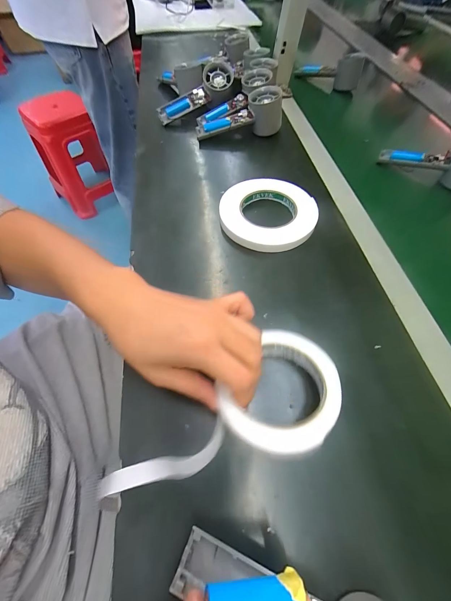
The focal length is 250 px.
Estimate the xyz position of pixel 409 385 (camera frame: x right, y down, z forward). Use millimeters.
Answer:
(178, 82, 242)

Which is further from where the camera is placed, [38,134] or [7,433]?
[38,134]

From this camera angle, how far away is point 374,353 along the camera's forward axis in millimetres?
264

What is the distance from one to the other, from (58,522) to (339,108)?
3.128ft

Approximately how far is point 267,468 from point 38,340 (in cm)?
37.4

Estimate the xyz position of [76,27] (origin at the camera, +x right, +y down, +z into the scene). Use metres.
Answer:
(-0.358, -0.654, 0.601)

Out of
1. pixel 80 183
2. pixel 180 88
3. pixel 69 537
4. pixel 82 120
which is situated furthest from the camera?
pixel 80 183

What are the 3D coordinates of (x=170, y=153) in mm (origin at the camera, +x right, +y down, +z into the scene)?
(-97, -260, 444)

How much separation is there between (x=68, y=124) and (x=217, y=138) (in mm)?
977

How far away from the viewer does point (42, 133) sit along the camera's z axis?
1.055 m

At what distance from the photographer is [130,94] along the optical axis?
2.314 ft

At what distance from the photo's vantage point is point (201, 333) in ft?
0.629

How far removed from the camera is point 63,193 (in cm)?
133.0

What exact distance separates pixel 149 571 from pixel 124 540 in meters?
0.028

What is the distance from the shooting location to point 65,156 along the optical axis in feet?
3.790

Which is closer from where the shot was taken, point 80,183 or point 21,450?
point 21,450

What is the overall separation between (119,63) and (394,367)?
0.914 meters

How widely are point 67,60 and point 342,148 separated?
775 mm

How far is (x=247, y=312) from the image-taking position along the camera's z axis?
0.776ft

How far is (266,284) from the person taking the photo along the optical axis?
30.9 cm

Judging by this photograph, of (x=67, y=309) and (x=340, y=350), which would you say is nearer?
(x=340, y=350)

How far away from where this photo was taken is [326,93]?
1.992 ft

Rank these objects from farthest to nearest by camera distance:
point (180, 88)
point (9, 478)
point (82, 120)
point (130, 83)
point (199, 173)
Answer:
point (82, 120)
point (130, 83)
point (180, 88)
point (199, 173)
point (9, 478)
